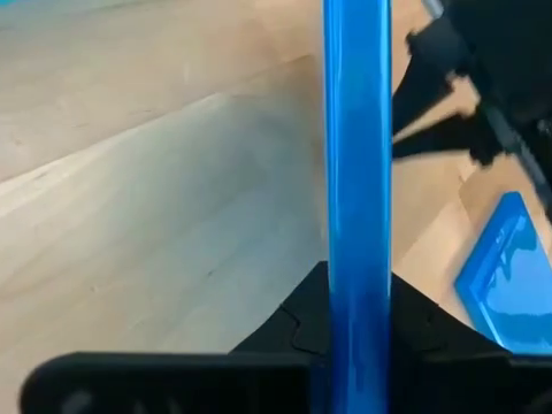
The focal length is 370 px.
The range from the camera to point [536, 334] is 0.33 metres.
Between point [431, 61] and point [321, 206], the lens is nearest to point [431, 61].
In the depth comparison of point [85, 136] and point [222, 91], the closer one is point [85, 136].
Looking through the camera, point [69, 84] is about 0.15 metres away.
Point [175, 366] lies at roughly 0.04 metres from the camera.
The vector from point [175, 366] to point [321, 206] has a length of 0.18 metres.
